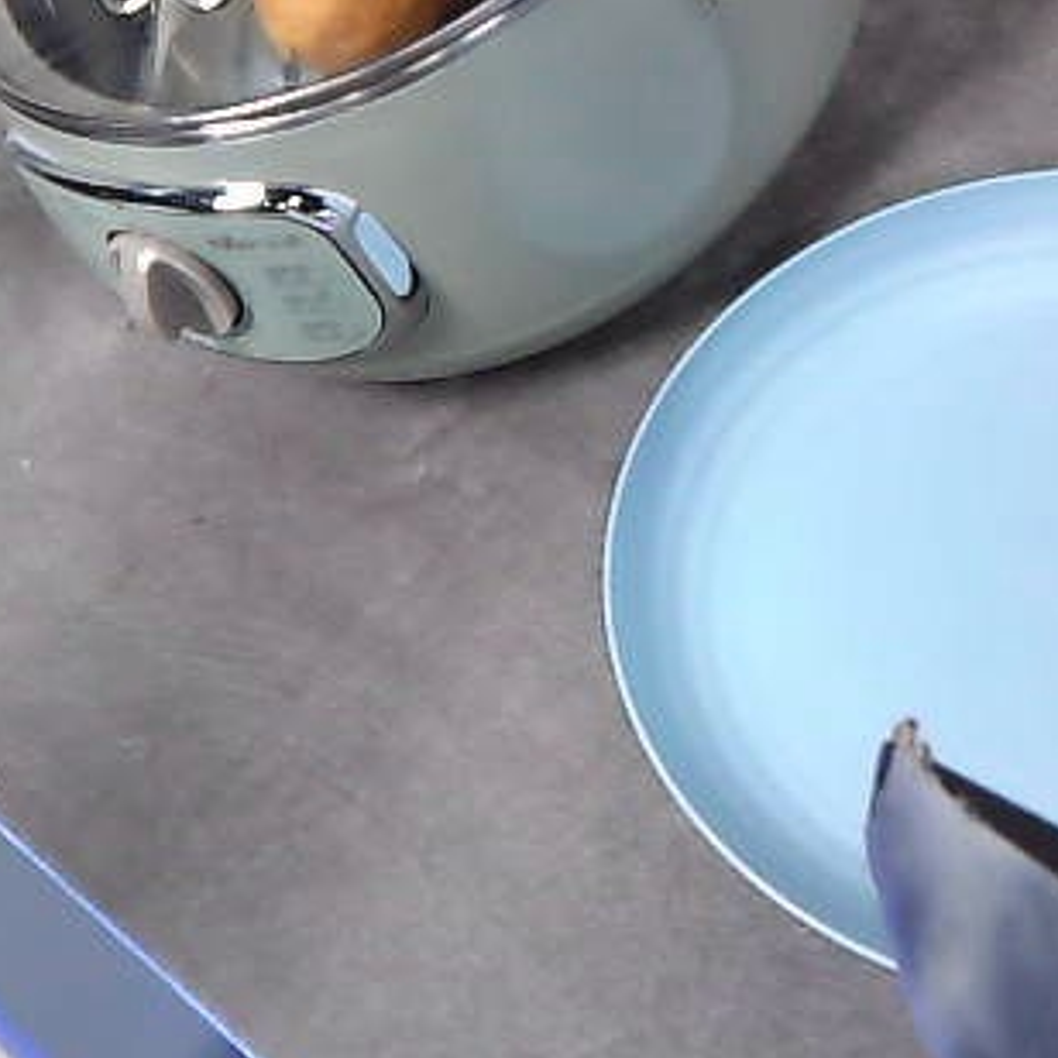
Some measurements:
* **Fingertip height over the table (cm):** 26.0
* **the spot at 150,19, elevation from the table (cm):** 8.3
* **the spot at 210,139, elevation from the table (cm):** 13.1
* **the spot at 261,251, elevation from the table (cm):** 10.2
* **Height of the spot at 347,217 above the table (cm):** 10.6
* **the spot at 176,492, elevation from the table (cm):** 0.0
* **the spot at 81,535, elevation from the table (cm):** 0.0
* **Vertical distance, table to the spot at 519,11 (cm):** 13.3
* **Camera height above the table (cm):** 38.0
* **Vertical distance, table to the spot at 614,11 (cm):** 11.9
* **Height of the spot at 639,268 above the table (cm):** 3.9
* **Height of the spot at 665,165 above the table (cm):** 6.8
